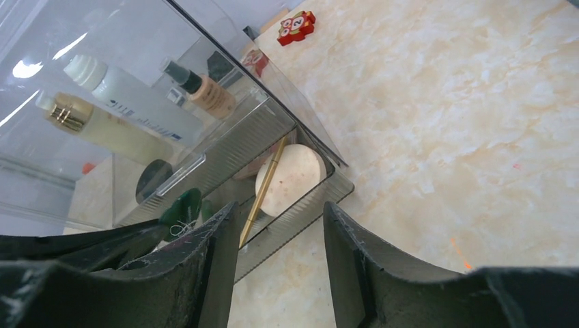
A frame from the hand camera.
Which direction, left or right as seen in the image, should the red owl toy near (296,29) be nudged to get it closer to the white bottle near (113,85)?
Left
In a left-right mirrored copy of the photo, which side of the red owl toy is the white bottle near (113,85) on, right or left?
Right
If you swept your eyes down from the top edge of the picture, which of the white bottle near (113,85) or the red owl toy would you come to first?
The red owl toy
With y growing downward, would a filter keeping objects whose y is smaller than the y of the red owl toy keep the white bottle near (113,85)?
No
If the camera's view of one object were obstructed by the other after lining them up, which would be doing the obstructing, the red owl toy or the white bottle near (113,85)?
The white bottle
